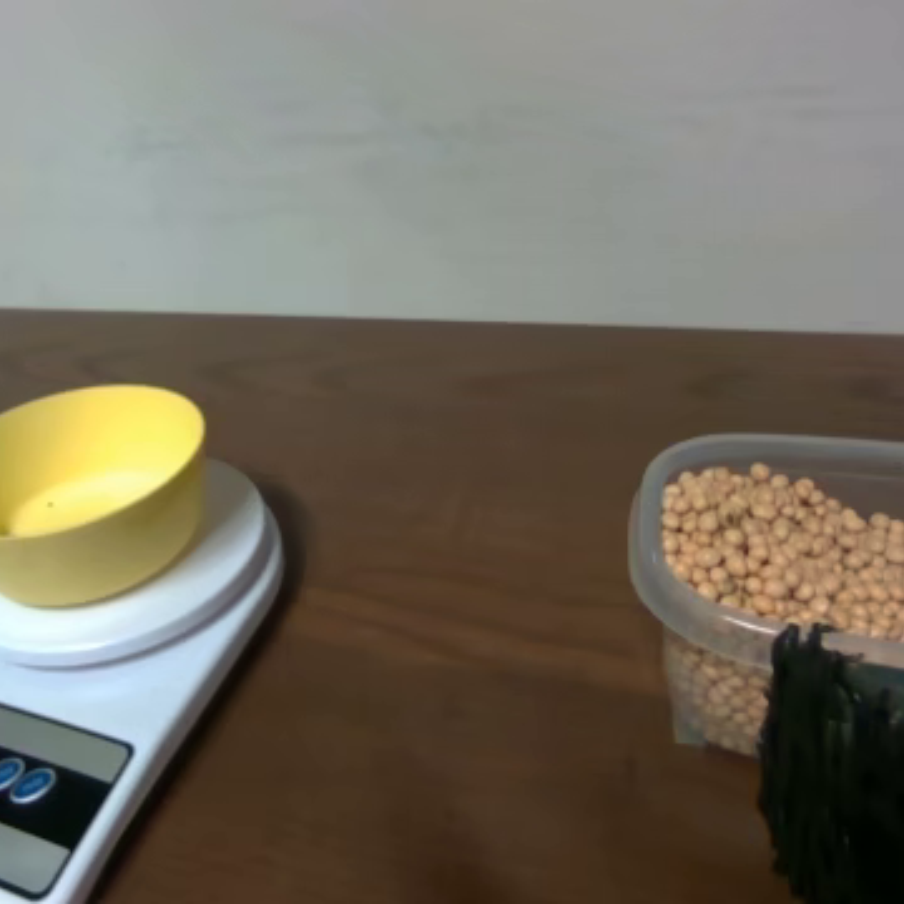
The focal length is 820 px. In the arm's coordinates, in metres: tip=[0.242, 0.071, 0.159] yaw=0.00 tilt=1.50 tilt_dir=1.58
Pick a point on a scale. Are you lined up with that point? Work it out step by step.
Scale: pixel (76, 686)
Where the gripper would land if it went straight down: below the picture
Gap right in the picture ≈ -0.117 m
Gap up in the picture ≈ 0.160 m
Picture right, in the arm's axes = (cos(yaw), sin(yaw)) = (cos(0.00), sin(0.00)) = (1.000, 0.000)
Picture up, in the arm's axes = (-sin(yaw), cos(yaw)) = (0.000, 1.000)
Move = gap right · picture right + gap up · picture up = -0.117 · (1.000, 0.000) + 0.160 · (0.000, 1.000) = (-0.117, 0.160) m
Goal = tip + move = (0.242, 0.071) + (-0.117, 0.160) = (0.125, 0.231) m
Distance to move = √((-0.117)² + 0.160²) = 0.198 m
Lined up (within 0.02 m)? 0.198 ≥ 0.02, so no
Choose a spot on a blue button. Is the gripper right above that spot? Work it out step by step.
Blue button: pixel (3, 774)
Where the gripper would land if it went straight down: below the picture
Gap right in the picture ≈ -0.133 m
Gap up in the picture ≈ 0.124 m
Picture right, in the arm's axes = (cos(yaw), sin(yaw)) = (cos(0.00), sin(0.00)) = (1.000, 0.000)
Picture up, in the arm's axes = (-sin(yaw), cos(yaw)) = (0.000, 1.000)
Move = gap right · picture right + gap up · picture up = -0.133 · (1.000, 0.000) + 0.124 · (0.000, 1.000) = (-0.133, 0.124) m
Goal = tip + move = (0.242, 0.071) + (-0.133, 0.124) = (0.109, 0.195) m
Distance to move = √((-0.133)² + 0.124²) = 0.182 m
Lined up (within 0.02 m)? 0.182 ≥ 0.02, so no
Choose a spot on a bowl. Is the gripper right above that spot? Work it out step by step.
Bowl: pixel (59, 498)
Where the gripper would land if it went straight down: below the picture
Gap right in the picture ≈ -0.145 m
Gap up in the picture ≈ 0.254 m
Picture right, in the arm's axes = (cos(yaw), sin(yaw)) = (cos(0.00), sin(0.00)) = (1.000, 0.000)
Picture up, in the arm's axes = (-sin(yaw), cos(yaw)) = (0.000, 1.000)
Move = gap right · picture right + gap up · picture up = -0.145 · (1.000, 0.000) + 0.254 · (0.000, 1.000) = (-0.145, 0.254) m
Goal = tip + move = (0.242, 0.071) + (-0.145, 0.254) = (0.097, 0.325) m
Distance to move = √((-0.145)² + 0.254²) = 0.292 m
Lined up (within 0.02 m)? 0.292 ≥ 0.02, so no
